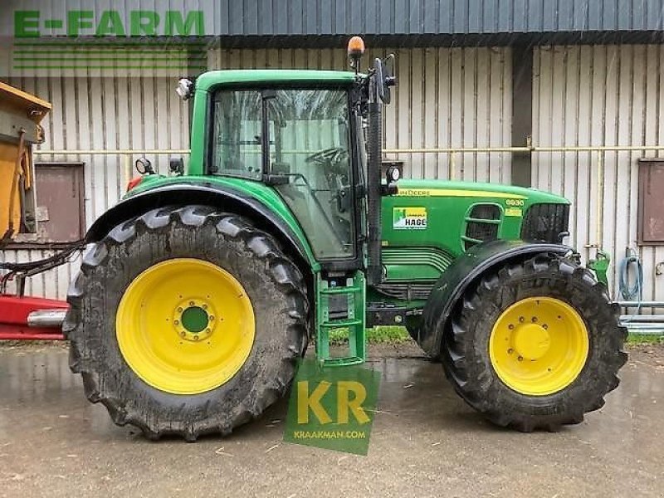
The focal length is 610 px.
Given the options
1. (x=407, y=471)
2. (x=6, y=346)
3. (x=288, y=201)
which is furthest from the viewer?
(x=6, y=346)

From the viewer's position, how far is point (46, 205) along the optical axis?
291 inches

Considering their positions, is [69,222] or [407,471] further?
[69,222]

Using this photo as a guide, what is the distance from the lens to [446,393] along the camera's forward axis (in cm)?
484

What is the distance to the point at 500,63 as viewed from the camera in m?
7.49

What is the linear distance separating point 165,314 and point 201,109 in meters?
1.37

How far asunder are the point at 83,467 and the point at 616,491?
2.90 metres

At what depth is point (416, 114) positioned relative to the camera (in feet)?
24.7

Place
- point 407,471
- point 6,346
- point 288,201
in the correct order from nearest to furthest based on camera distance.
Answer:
1. point 407,471
2. point 288,201
3. point 6,346

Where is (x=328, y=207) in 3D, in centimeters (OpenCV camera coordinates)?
(-3, -29, 415)

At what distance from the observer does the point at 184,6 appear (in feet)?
22.7

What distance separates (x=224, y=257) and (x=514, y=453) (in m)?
2.10

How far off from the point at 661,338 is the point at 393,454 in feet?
15.7

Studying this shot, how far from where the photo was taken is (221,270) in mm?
3799

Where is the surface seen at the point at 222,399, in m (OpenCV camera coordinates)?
(-0.68, 0.93, 3.77)

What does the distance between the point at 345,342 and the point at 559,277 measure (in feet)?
6.21

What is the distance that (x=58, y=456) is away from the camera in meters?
3.64

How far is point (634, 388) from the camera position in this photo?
5.08 metres

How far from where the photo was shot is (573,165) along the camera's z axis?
7500mm

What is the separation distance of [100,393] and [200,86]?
207 centimetres

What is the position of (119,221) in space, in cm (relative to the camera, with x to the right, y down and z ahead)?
(-141, -18, 405)

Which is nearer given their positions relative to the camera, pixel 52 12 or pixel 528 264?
pixel 528 264

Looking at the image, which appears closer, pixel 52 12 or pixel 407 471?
pixel 407 471
